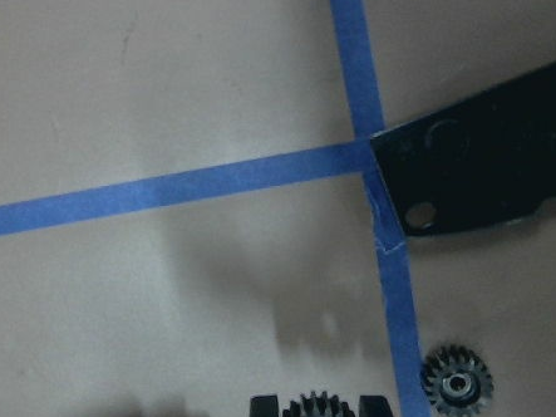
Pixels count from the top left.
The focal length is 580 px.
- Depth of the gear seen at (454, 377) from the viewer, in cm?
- Close to 19.0 cm.
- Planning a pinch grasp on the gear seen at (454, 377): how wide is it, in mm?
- 21 mm
